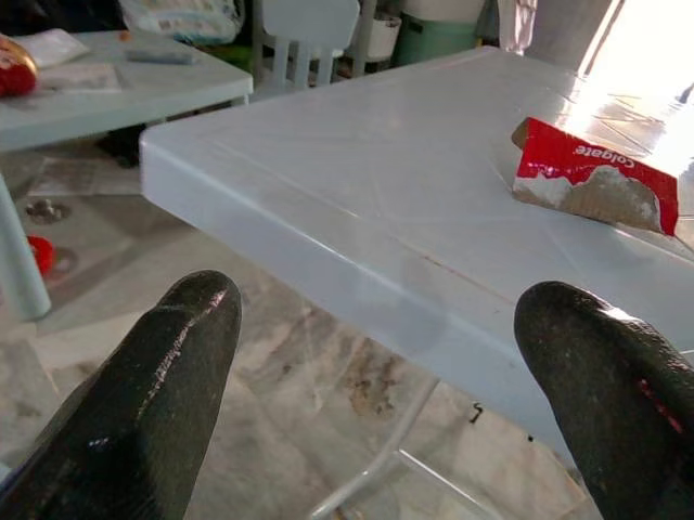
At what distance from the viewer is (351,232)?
24.2 centimetres

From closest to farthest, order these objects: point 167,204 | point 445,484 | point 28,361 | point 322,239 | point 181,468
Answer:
point 181,468 → point 322,239 → point 167,204 → point 445,484 → point 28,361

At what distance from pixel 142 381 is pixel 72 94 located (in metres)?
1.112

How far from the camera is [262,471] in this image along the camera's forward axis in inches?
33.55

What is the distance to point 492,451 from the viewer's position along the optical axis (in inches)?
38.09

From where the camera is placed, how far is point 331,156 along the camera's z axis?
1.018ft

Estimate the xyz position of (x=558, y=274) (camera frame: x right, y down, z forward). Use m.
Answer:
(0.118, 0.011, 0.245)

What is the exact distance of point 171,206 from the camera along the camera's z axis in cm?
28.3

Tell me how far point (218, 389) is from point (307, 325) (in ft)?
3.527

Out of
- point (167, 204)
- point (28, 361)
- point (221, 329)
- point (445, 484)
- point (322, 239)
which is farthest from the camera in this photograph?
point (28, 361)

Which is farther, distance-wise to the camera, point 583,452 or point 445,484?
point 445,484

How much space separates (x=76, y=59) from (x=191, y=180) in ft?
3.696

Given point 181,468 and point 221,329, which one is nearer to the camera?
point 181,468

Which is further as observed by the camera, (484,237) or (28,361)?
(28,361)

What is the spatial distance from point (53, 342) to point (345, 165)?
0.982 m

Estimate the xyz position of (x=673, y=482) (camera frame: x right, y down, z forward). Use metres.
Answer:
(0.048, 0.034, 0.065)

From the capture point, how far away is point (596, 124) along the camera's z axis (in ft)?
1.784

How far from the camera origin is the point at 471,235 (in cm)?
26.1

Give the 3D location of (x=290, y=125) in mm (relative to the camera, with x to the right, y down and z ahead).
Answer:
(-46, -101, 342)

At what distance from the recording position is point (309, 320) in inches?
45.95

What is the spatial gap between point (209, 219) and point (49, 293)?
3.467ft

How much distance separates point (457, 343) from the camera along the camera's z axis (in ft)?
0.675
